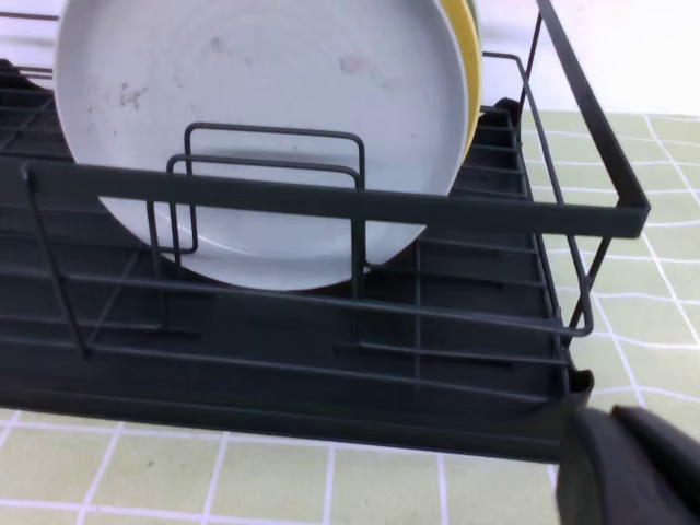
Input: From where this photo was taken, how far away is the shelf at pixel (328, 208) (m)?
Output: 0.233 m
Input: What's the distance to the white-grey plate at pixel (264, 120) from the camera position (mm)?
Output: 326 mm
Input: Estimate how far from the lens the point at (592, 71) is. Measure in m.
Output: 0.567 m
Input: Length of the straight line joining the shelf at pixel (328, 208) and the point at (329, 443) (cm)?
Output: 11.6 cm
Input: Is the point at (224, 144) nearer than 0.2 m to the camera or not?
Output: no
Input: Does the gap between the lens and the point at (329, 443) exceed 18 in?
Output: no
